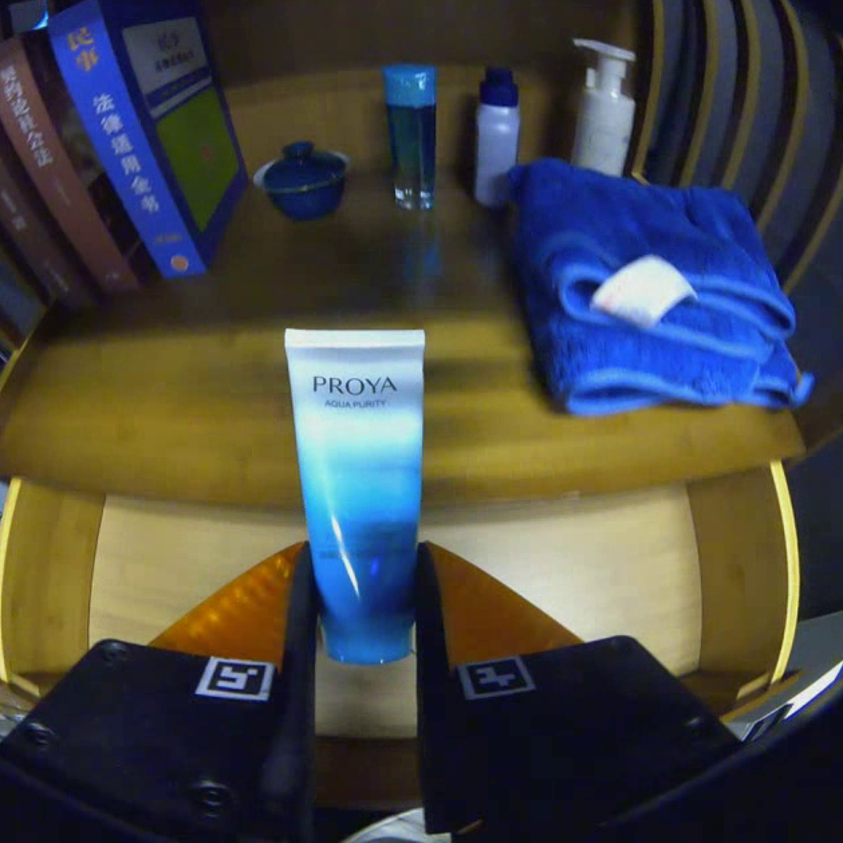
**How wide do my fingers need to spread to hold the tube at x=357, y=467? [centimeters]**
3.2 centimeters

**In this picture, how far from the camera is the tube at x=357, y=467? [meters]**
0.112 meters

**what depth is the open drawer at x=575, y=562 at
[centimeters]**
26.4 centimeters

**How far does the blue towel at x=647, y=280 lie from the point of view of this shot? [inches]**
6.6 inches

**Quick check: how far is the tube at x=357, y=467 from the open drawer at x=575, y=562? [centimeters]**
24.9 centimeters

